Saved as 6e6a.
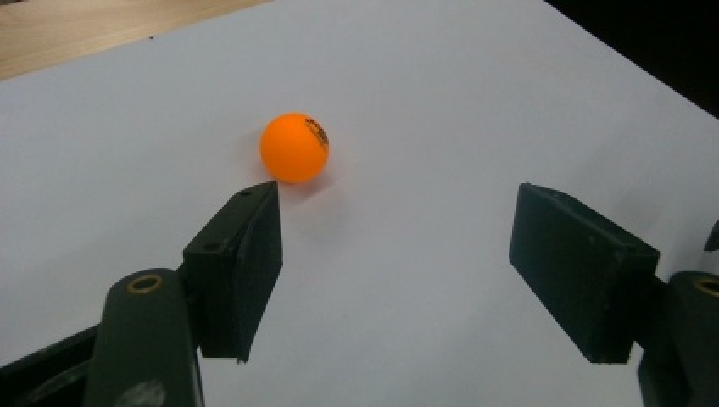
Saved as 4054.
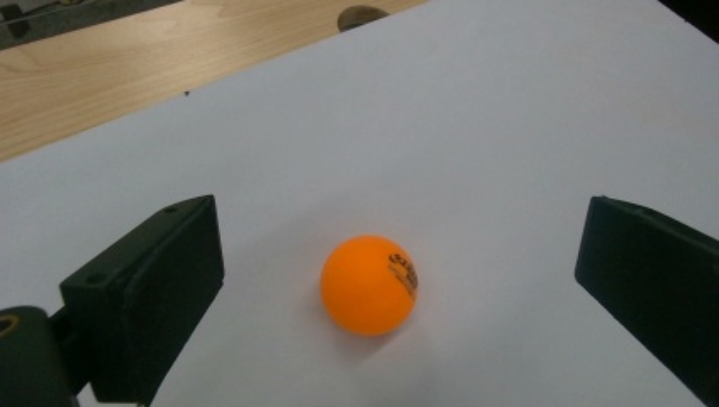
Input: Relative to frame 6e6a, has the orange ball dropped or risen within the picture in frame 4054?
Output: dropped
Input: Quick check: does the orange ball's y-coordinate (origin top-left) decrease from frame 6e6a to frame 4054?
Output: no
